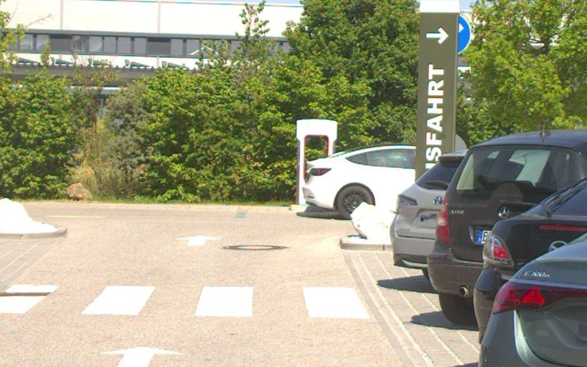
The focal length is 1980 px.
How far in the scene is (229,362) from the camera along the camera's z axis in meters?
13.5

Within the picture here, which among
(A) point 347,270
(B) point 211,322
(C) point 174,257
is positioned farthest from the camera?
(C) point 174,257

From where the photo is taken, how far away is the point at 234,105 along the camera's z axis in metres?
41.5

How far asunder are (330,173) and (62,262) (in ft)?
50.3

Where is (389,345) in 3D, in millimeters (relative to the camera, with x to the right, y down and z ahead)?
(707, 1179, 14517)

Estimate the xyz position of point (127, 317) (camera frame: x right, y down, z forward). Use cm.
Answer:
(-141, 113, 1681)

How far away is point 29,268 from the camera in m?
21.8

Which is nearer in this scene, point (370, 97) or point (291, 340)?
point (291, 340)

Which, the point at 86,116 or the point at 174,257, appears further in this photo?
the point at 86,116

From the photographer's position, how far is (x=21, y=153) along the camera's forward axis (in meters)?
41.6

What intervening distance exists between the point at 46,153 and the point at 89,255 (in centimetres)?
1856

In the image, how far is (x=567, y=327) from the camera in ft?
25.3

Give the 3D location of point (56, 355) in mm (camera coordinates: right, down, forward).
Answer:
(-1646, 1192, 13789)

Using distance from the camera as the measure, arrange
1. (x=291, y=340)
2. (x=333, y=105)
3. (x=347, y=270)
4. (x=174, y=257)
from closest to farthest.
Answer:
(x=291, y=340)
(x=347, y=270)
(x=174, y=257)
(x=333, y=105)

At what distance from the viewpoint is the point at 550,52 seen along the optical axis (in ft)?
92.0

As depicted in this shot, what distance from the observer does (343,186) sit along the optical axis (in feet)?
121

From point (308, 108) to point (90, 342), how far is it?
27.3 metres

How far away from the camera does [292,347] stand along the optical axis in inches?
563

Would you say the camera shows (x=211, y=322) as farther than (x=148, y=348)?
Yes

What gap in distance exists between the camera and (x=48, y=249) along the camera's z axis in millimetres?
24110

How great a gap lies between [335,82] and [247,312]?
2775 cm

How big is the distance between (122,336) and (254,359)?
1.95m

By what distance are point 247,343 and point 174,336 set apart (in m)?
0.74
